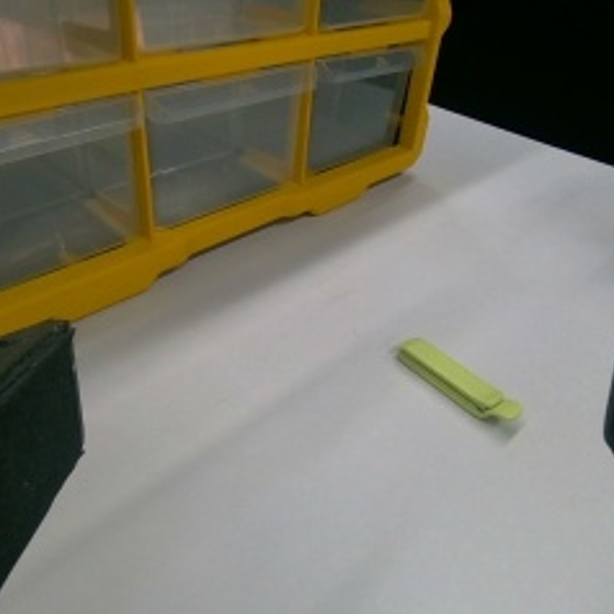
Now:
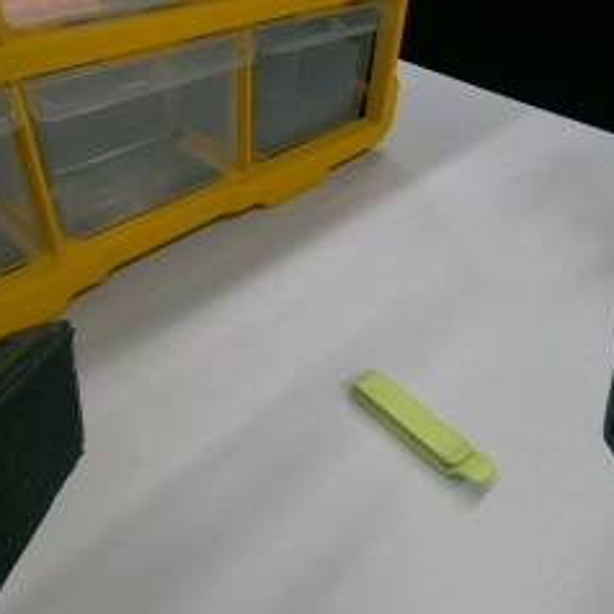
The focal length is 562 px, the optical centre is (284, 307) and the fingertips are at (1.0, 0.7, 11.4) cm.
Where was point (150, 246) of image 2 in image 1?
[222, 239]
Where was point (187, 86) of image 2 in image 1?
[261, 106]
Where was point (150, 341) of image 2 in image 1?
[225, 313]
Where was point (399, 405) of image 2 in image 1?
[440, 363]
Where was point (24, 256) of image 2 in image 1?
[121, 238]
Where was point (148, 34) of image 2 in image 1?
[238, 61]
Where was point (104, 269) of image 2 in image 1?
[185, 255]
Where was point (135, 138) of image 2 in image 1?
[202, 153]
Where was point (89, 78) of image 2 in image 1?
[194, 92]
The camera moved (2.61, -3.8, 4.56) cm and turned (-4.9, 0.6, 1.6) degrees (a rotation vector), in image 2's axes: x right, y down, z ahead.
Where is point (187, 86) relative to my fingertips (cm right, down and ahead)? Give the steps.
In image 1: (261, 106)
Lens distortion: small
Corrected for the turn = (261, 106) rotated by (4.9, -0.6, -1.6) degrees = (248, 51)
Parallax in x = 248 - 187 = 61 px
Pixels from centre = 248 - 284 = -36 px
Depth = (focal length * move right - pixels from centre * move ahead) / parallax = (562 * 2.61 - (-36) * 4.56) / 61 = (1466.82 - (-164.16)) / 61 = 1630.98 / 61 = 26.7 cm
Right of the camera = (x - centre x) * depth / focal length = (187 - 284) * 26.7 / 562 = -4.6 cm
Down from the camera = (y - centre y) * depth / focal length = (86 - 307) * 26.7 / 562 = -10.5 cm
From the fingertips = (right, down, depth) - fingertips = (-4.6, -10.5, 26.7) - (1.0, 0.7, 11.4) = (-5.6, -11.2, 15.3) cm
Would closing now pinch that exact spot? no
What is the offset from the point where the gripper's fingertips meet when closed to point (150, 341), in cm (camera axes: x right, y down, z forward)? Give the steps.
In image 1: (225, 313)
Lens distortion: small
Corrected for the turn = (225, 313) rotated by (4.9, -0.6, -1.6) degrees = (218, 267)
Parallax in y = 267 - 341 = -74 px
Pixels from centre = 267 - 307 = -40 px
Depth = (focal length * move down - pixels from centre * move ahead) / parallax = (562 * (-3.8) - (-40) * 4.56) / (-74) = (-2135.6 - (-182.4)) / (-74) = -1953.2 / (-74) = 26.4 cm
Right of the camera = (x - centre x) * depth / focal length = (150 - 284) * 26.4 / 562 = -6.3 cm
Down from the camera = (y - centre y) * depth / focal length = (341 - 307) * 26.4 / 562 = 1.6 cm
From the fingertips = (right, down, depth) - fingertips = (-6.3, 1.6, 26.4) - (1.0, 0.7, 11.4) = (-7.3, 0.9, 15.0) cm
Would closing now pinch that exact spot? no
